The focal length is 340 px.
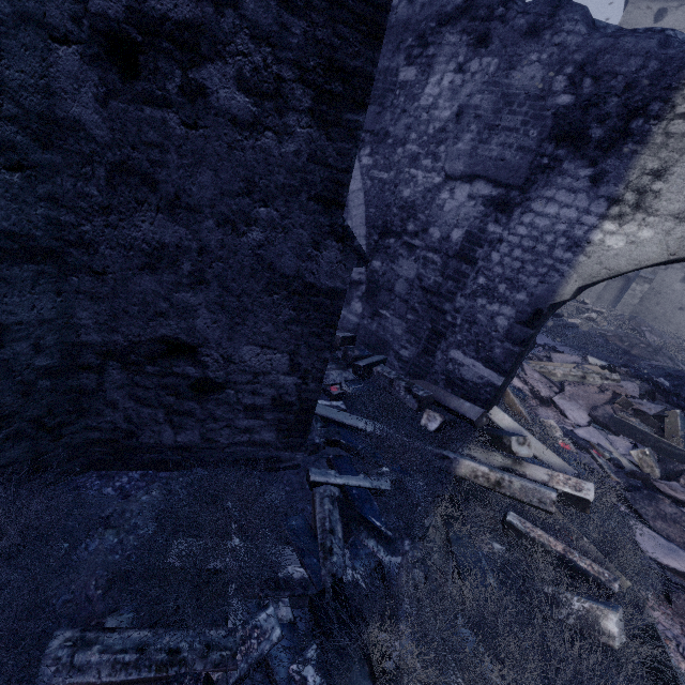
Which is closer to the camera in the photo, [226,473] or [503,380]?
[226,473]

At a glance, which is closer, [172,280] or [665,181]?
[172,280]

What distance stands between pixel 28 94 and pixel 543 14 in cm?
423

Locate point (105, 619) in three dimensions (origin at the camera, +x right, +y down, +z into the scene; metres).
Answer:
(-1.35, 1.58, 1.96)

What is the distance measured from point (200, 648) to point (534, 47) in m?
5.43

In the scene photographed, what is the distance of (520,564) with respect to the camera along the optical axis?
274 centimetres

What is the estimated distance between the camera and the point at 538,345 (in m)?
8.68

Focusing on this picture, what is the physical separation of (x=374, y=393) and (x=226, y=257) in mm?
2723

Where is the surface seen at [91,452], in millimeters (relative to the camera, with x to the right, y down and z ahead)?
(-1977, 864, 2697)

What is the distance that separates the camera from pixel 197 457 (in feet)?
9.70

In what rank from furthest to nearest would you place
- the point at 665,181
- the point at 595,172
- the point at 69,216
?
1. the point at 595,172
2. the point at 665,181
3. the point at 69,216

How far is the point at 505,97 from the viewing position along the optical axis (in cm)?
352

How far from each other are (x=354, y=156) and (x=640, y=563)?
435 centimetres

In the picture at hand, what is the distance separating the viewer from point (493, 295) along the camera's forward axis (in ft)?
12.9

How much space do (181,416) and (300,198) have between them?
188cm

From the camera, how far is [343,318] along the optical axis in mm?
5434

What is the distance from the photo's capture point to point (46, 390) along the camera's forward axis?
2.23 metres

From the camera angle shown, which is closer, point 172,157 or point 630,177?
point 172,157

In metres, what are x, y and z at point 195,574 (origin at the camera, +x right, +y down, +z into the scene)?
(-0.91, 1.44, 2.13)

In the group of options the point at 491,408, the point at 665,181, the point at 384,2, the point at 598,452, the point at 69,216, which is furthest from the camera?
the point at 598,452

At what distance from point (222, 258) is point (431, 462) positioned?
2.79 metres

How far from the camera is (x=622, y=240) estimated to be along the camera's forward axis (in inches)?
123

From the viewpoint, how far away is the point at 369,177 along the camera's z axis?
15.3 feet
